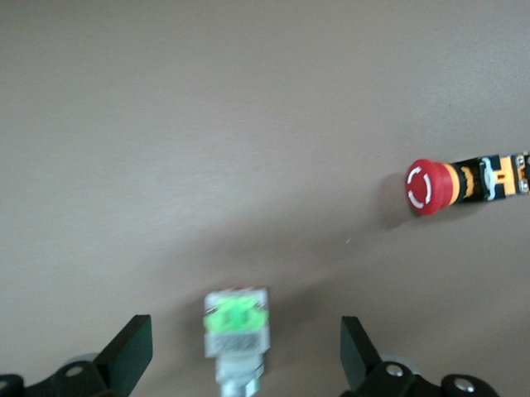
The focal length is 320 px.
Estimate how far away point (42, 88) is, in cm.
22.1
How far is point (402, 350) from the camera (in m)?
0.233
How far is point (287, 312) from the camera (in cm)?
22.8
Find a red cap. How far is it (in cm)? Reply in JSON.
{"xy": [429, 182], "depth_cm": 21.5}
